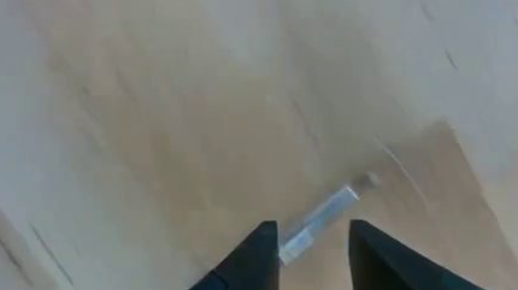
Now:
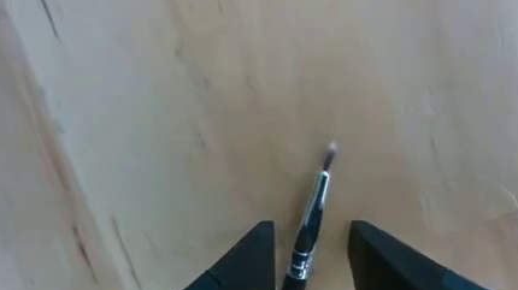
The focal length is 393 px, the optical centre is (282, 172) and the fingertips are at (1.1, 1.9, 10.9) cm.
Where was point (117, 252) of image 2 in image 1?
[46, 259]
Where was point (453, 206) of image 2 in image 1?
[330, 162]
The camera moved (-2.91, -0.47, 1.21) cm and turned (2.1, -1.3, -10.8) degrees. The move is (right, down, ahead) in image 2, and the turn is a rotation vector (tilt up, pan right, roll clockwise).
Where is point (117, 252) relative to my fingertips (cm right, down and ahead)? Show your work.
Same point in image 1: (46, 259)
Lens distortion: small
Corrected for the turn = (46, 259) rotated by (-2.1, 1.3, 10.8) degrees = (43, 228)
Shift in x = 43 - 117 = -74 px
Pixels from centre = 43 - 282 = -239 px
Depth = (focal length × move right - pixels from centre × move ahead) / shift = (393 × (-2.91) - (-239) × 1.21) / (-74) = (-1143.63 - (-289.19)) / (-74) = -854.44 / (-74) = 11.5 cm
Right of the camera = (x - centre x) × depth / focal length = (117 - 282) × 11.5 / 393 = -4.8 cm
Down from the camera = (y - centre y) × depth / focal length = (252 - 172) × 11.5 / 393 = 2.3 cm
Offset = (right, down, depth) - fingertips = (-4.8, 2.3, 11.5) - (1.1, 1.9, 10.9) = (-5.9, 0.4, 0.6) cm
Between the fingers? no
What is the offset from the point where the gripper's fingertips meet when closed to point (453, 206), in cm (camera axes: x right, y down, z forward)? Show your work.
Same point in image 1: (330, 162)
Lens distortion: small
Corrected for the turn = (330, 162) rotated by (-2.1, 1.3, 10.8) degrees = (339, 186)
Shift in x = 339 - 453 = -114 px
Pixels from centre = 339 - 282 = 57 px
Depth = (focal length × move right - pixels from centre × move ahead) / shift = (393 × (-2.91) - 57 × 1.21) / (-114) = (-1143.63 - 68.97) / (-114) = -1212.6 / (-114) = 10.6 cm
Right of the camera = (x - centre x) × depth / focal length = (453 - 282) × 10.6 / 393 = 4.6 cm
Down from the camera = (y - centre y) × depth / focal length = (206 - 172) × 10.6 / 393 = 0.9 cm
Offset = (right, down, depth) - fingertips = (4.6, 0.9, 10.6) - (1.1, 1.9, 10.9) = (3.5, -1.0, -0.3) cm
Between the fingers? maybe
